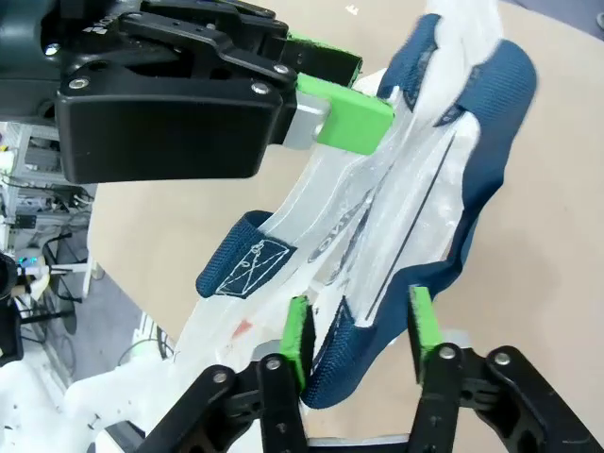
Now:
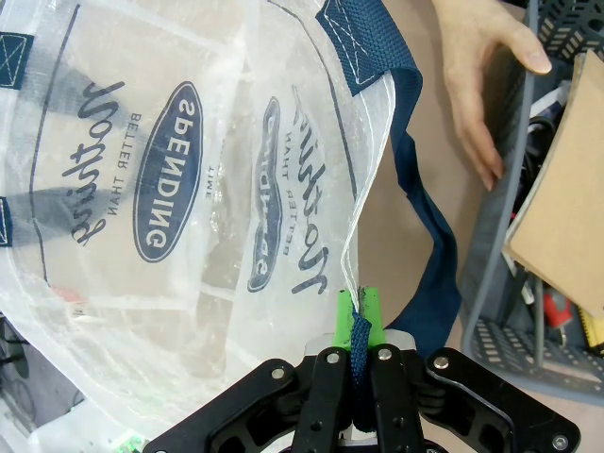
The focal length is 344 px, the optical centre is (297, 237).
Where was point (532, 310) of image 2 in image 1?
hidden
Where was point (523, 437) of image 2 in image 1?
on the gripper
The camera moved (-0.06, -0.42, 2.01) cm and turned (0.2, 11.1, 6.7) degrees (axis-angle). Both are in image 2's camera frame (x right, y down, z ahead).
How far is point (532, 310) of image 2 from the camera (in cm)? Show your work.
In image 1: hidden, so can't triangulate
Estimated depth ≈ 26.3 cm
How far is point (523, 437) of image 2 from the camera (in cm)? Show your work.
In image 1: it moves with the camera, so can't triangulate
Estimated depth ≈ 5.8 cm
